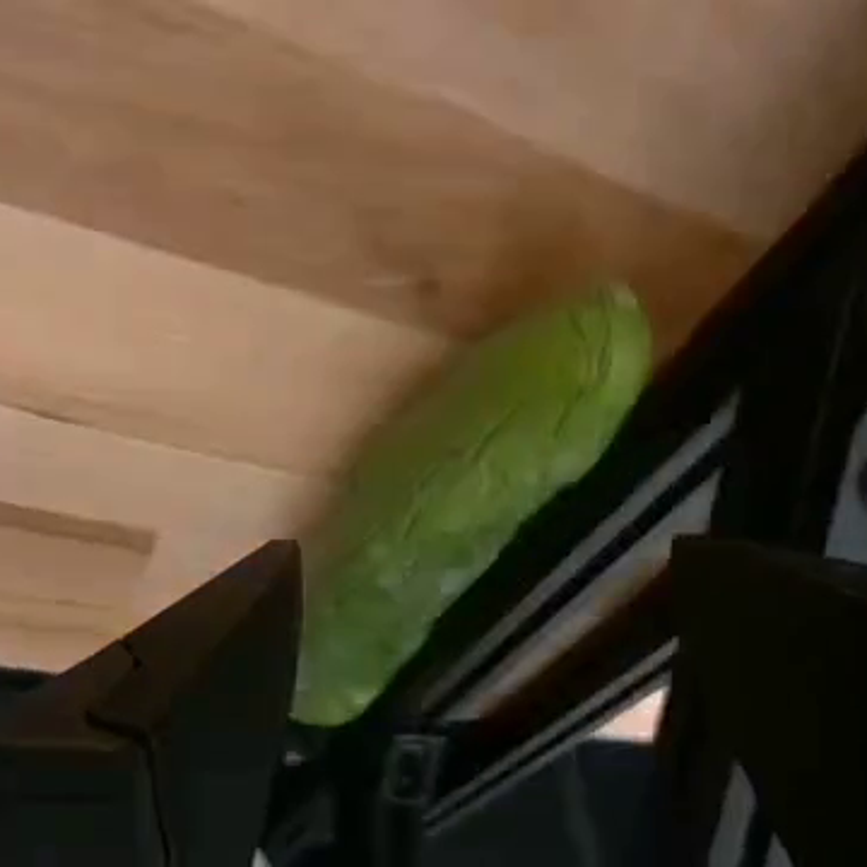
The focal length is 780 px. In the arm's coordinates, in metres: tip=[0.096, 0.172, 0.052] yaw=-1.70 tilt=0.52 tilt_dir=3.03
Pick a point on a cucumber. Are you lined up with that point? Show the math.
Cucumber: at (461, 492)
Going straight down, the gripper lands at: (468, 290)
Error right in the image ~ -0.001 m
Error up in the image ~ -0.029 m
Image right, in the arm's axes = (cos(yaw), sin(yaw)) = (cos(-1.70), sin(-1.70)) = (-0.129, -0.992)
Image up, in the arm's axes = (-sin(yaw), cos(yaw)) = (0.992, -0.129)
Move = error right * image right + error up * image up = -0.001 * (-0.129, -0.992) + (-0.029) * (0.992, -0.129) = (-0.029, 0.005) m
New position = tip + move = (0.096, 0.172) + (-0.029, 0.005) = (0.067, 0.177) m
Length of the move = sqrt((-0.029)**2 + 0.005**2) = 0.029 m
Lined up (within 0.02 m)? 0.029 >= 0.02, so no
